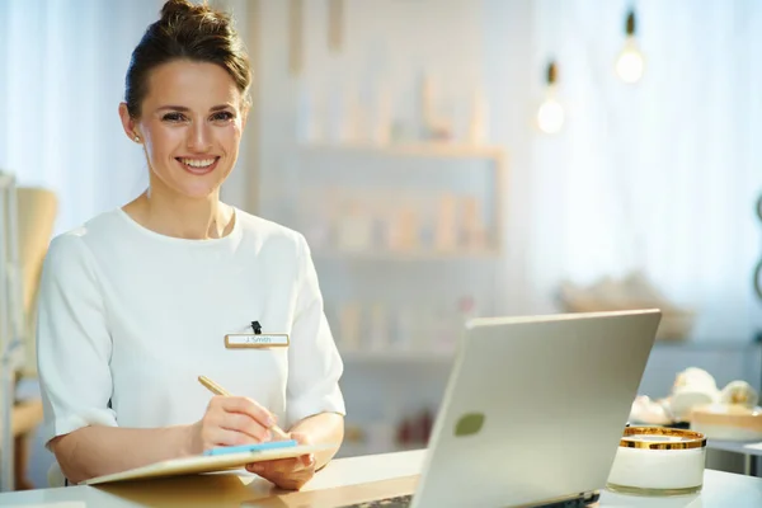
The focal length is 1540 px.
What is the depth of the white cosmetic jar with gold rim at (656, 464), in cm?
170.9
